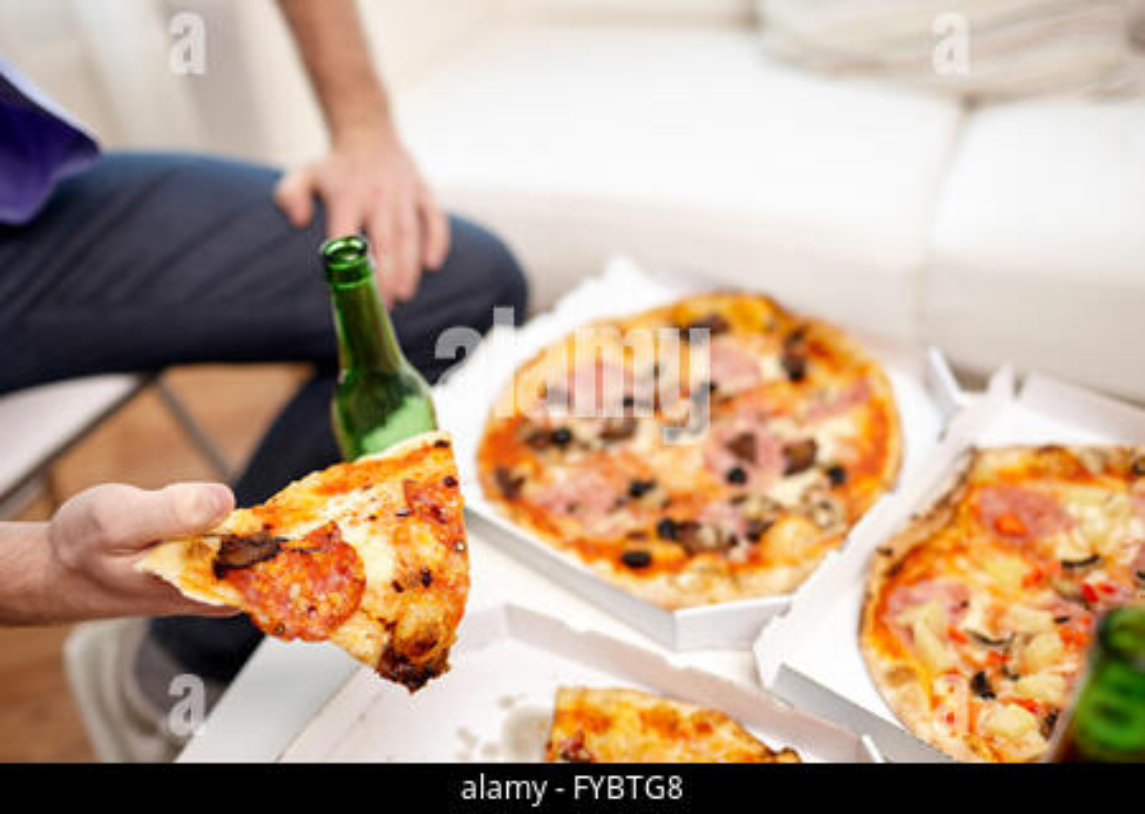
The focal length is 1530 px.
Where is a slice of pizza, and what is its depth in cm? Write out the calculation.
Pixel: (344, 560)
Edges: (141, 568), (466, 553)
Apparent span = sqrt((466 - 141)^2 + (568 - 553)^2) = 325 px
Physical span ≈ 16.3 cm
Distance = focal length * physical span / apparent span = 1530 * 16.3 / 325 = 76.7 cm
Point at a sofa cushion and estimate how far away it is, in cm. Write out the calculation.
Pixel: (685, 164)
Edges: (400, 108), (929, 214)
Apparent span = sqrt((929 - 400)^2 + (214 - 108)^2) = 540 px
Physical span ≈ 52.0 cm
Distance = focal length * physical span / apparent span = 1530 * 52.0 / 540 = 147.3 cm
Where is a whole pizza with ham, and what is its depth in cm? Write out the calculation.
Pixel: (693, 446)
Edges: (479, 461), (896, 431)
Apparent span = sqrt((896 - 479)^2 + (461 - 431)^2) = 418 px
Physical span ≈ 29.8 cm
Distance = focal length * physical span / apparent span = 1530 * 29.8 / 418 = 109.1 cm
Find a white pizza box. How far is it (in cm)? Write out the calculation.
Pixel: (522, 700)
Edges: (293, 741), (868, 741)
Apparent span = 868 - 293 = 575 px
Physical span ≈ 33.9 cm
Distance = focal length * physical span / apparent span = 1530 * 33.9 / 575 = 90.2 cm
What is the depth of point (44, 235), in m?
1.170
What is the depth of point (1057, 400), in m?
1.030
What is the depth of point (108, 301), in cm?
118.0
